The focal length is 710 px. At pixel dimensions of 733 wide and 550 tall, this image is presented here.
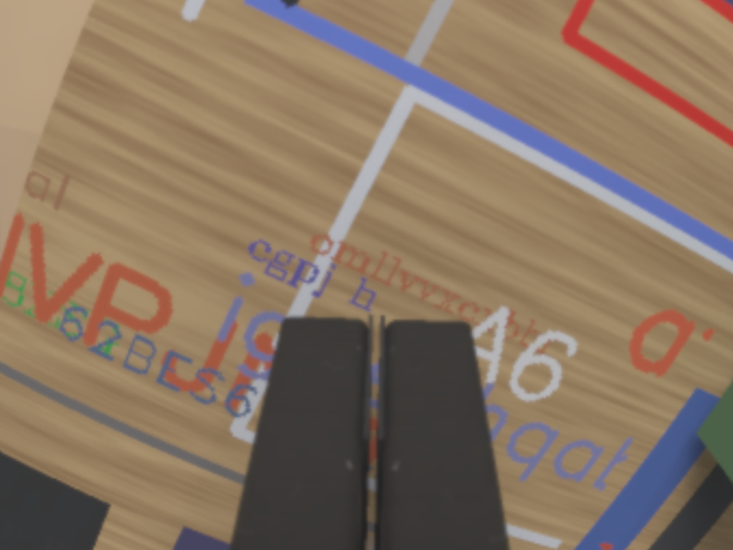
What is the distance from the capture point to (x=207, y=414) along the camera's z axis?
115mm

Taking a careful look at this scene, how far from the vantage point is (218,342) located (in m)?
0.110

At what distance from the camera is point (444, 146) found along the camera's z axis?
9.9 cm

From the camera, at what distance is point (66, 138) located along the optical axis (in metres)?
0.097

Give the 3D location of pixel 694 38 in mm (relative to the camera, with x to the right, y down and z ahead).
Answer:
(49, -34, 94)

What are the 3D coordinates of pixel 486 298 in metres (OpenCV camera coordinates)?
(0.018, 0.004, 0.108)

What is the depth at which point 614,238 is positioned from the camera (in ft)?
0.345

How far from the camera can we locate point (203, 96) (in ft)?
0.313

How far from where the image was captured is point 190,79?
0.310 ft

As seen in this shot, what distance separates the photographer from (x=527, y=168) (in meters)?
0.101

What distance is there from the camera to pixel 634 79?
9.6 centimetres
